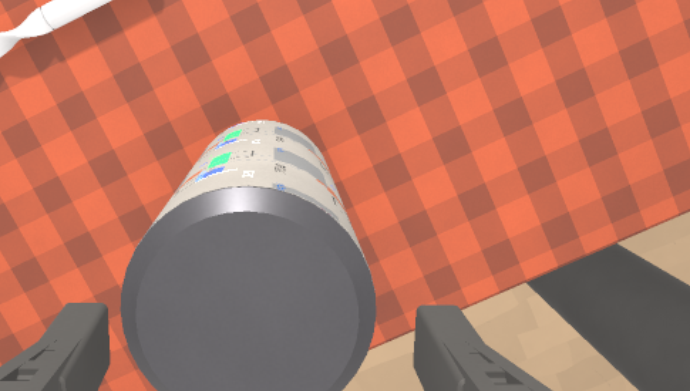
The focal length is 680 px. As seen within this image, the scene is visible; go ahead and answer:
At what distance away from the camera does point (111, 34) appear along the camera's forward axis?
0.248 meters

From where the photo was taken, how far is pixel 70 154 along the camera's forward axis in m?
0.255

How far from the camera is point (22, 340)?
0.885ft

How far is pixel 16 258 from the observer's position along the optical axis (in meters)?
0.262

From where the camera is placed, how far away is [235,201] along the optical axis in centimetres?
13.2

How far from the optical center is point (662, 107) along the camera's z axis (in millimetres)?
274

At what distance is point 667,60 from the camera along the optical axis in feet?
0.888

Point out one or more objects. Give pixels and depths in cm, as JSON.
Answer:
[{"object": "can", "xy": [251, 285], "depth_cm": 13.4}]
